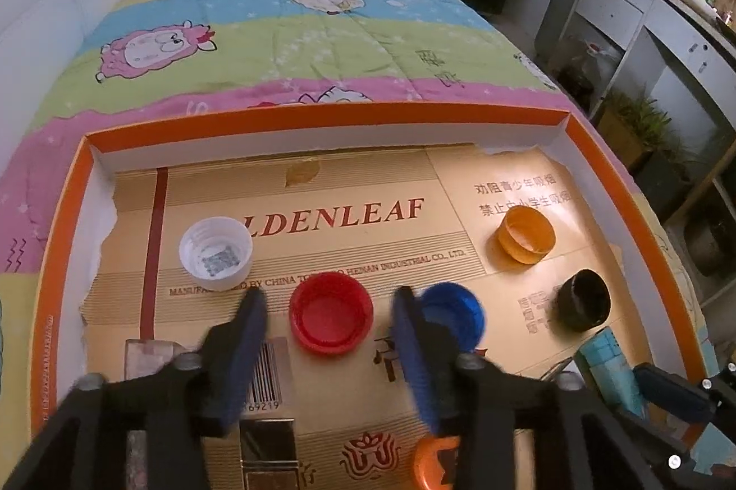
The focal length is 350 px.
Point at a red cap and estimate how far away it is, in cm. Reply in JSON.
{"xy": [330, 311], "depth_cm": 12.3}
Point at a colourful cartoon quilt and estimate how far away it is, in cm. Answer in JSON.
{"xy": [279, 50], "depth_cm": 25.7}
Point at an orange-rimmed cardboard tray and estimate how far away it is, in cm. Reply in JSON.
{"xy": [336, 117], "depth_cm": 16.9}
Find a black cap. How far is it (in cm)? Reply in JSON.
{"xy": [584, 299], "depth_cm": 13.2}
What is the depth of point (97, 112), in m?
0.201
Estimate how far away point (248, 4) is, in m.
0.325
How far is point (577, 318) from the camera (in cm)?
12.6
